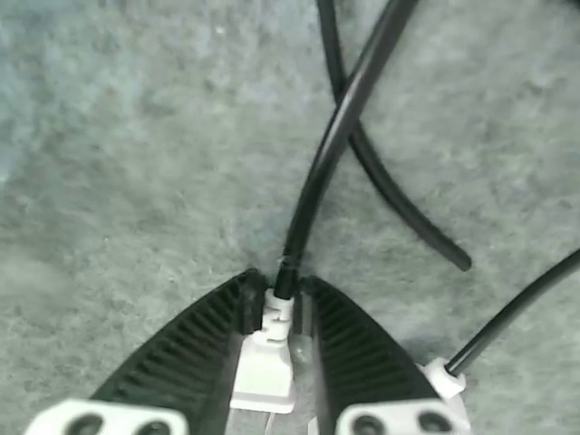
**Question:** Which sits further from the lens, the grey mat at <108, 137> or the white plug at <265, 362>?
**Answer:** The more distant is the white plug.

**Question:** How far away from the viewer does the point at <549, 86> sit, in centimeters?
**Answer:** Looks like 9.1 cm.

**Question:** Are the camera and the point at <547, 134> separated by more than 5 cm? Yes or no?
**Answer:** Yes.

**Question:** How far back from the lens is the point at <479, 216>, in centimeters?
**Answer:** Around 10.6 cm.

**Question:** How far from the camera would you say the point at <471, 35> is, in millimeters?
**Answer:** Around 86 mm.

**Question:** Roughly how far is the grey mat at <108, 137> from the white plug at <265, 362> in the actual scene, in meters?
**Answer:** 0.076 m

